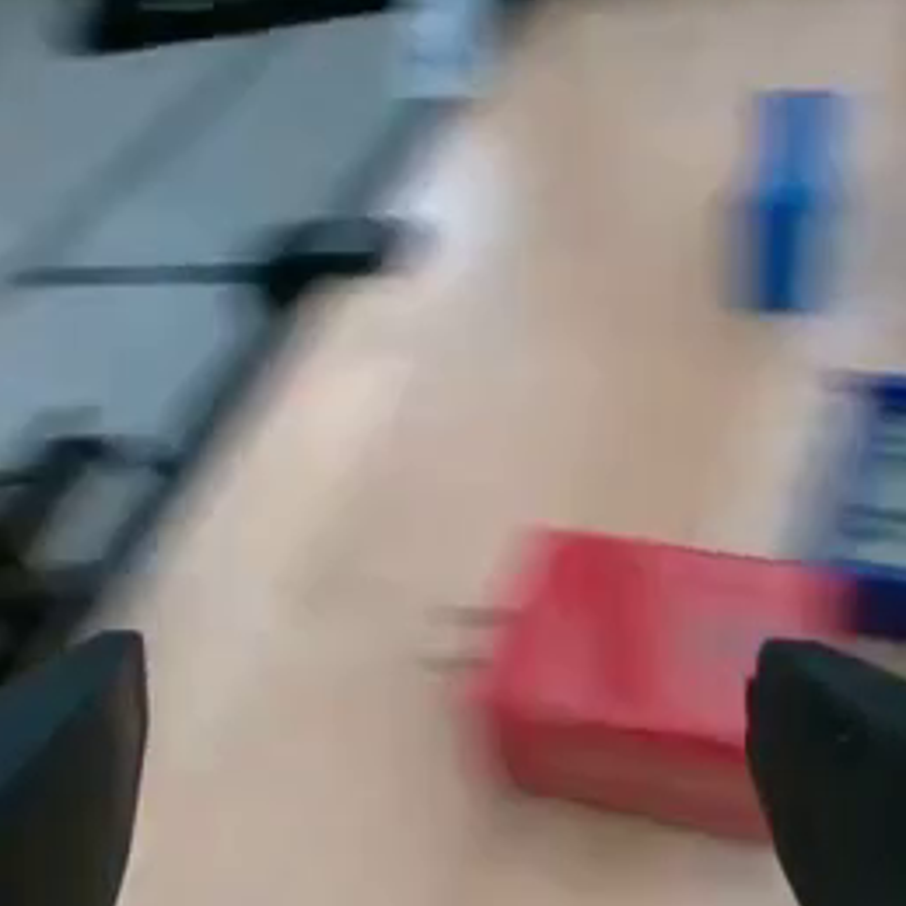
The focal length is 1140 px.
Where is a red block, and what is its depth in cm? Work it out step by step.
Pixel: (641, 617)
Opposite edges: (623, 808), (681, 545)
Span in the image = √((681 − 623)² + (808 − 545)²) = 269 px
Physical span ≈ 4.9 cm
Distance = focal length × physical span ÷ span in the image = 1140 × 4.9 ÷ 269 = 20.8 cm
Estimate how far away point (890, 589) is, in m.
0.206
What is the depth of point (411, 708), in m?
0.237
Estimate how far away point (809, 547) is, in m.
0.221
